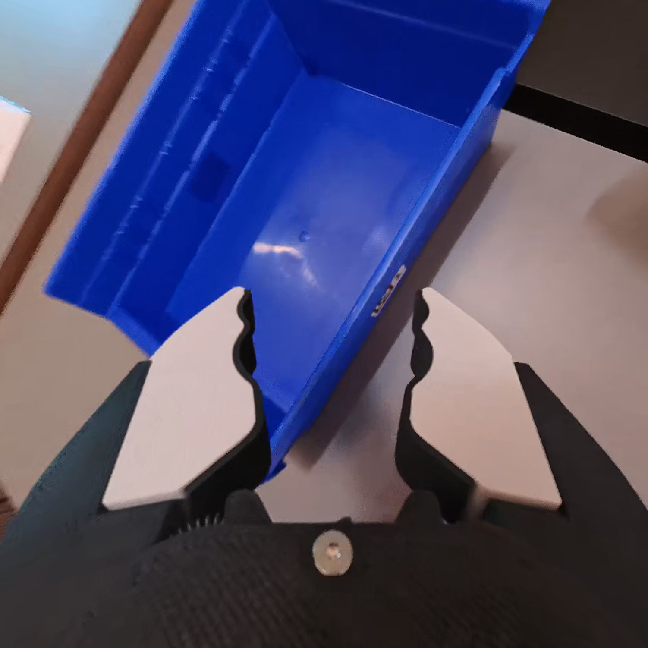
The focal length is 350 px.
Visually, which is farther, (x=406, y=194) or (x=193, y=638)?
(x=406, y=194)

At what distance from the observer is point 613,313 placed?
0.706ft

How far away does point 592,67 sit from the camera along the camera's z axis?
0.226 meters

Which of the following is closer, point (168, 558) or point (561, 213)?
point (168, 558)

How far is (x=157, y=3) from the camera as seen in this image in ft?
1.243

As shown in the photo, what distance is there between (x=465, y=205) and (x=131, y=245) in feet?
0.870

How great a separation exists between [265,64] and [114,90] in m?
0.233

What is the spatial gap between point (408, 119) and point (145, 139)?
0.657 feet

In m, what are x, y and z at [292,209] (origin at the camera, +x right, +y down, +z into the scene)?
(-0.027, -0.102, 0.302)

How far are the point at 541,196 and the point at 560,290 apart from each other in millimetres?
67

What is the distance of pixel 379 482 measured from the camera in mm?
262

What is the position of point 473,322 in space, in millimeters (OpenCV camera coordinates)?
(46, -1, 104)

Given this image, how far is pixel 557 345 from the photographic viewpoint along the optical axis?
226 millimetres

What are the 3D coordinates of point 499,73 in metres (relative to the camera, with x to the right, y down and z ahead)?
(0.082, -0.117, 0.155)

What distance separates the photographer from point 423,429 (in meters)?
0.073

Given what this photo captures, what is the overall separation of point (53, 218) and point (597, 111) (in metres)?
0.556

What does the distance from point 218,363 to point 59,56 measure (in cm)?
54.7

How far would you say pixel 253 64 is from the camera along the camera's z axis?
0.274 meters

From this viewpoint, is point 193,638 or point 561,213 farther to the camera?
point 561,213

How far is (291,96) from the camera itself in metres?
0.312

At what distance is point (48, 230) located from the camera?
1.420 feet
